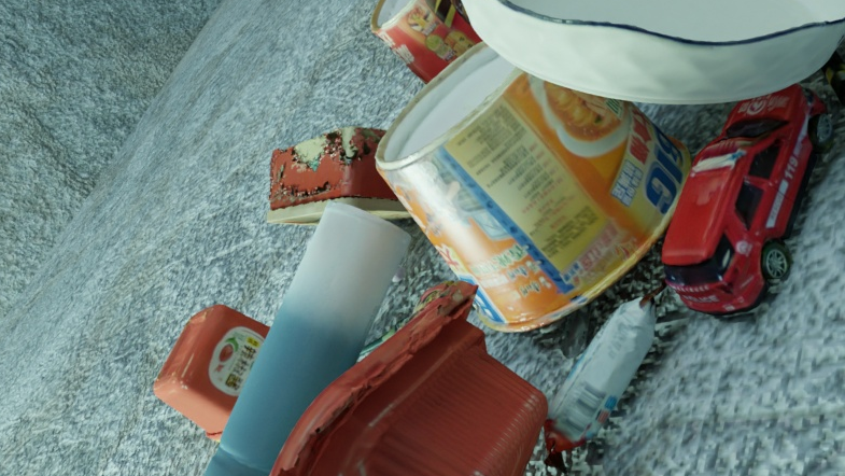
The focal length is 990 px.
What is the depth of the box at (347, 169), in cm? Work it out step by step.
Edge pixels: (266, 215), (410, 215)
True size ≈ 11.5 cm
Size in the image = 410 − 266 = 144 px
Depth = focal length × true size / size in the image = 990 × 11.5 / 144 = 79.1 cm
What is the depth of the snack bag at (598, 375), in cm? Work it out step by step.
Edge pixels: (663, 280), (546, 463)
True size ≈ 10.3 cm
Size in the image = √((663 − 546)² + (463 − 280)²) = 217 px
Depth = focal length × true size / size in the image = 990 × 10.3 / 217 = 47.0 cm
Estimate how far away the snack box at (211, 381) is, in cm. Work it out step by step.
Edge pixels: (236, 310), (183, 416)
True size ≈ 9.4 cm
Size in the image = √((236 − 183)² + (416 − 310)²) = 119 px
Depth = focal length × true size / size in the image = 990 × 9.4 / 119 = 78.2 cm
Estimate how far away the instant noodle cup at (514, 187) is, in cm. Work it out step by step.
Edge pixels: (441, 71), (621, 277)
True size ≈ 15.0 cm
Size in the image = √((621 − 441)² + (277 − 71)²) = 274 px
Depth = focal length × true size / size in the image = 990 × 15.0 / 274 = 54.2 cm
